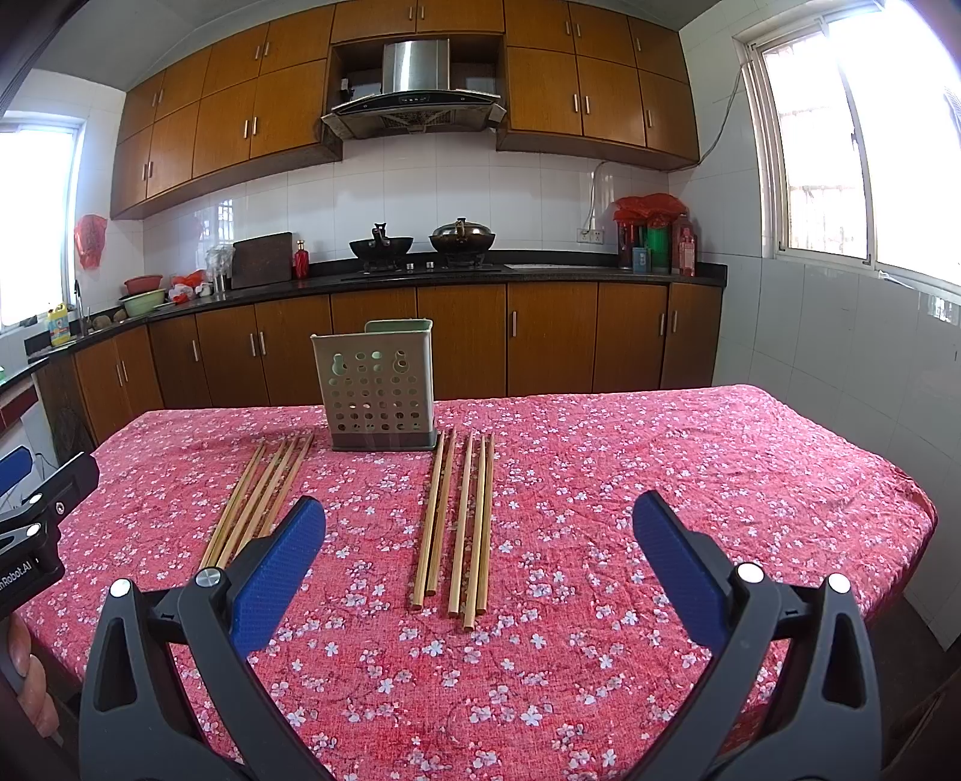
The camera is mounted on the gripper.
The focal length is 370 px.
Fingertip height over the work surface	5 inches
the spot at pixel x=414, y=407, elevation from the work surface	2 inches
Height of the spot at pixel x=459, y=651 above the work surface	0 inches
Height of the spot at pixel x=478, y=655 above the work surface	0 inches
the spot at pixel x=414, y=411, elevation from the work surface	2 inches
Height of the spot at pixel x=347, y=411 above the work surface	2 inches
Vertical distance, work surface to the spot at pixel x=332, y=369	4 inches
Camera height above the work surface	8 inches
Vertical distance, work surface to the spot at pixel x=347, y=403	2 inches
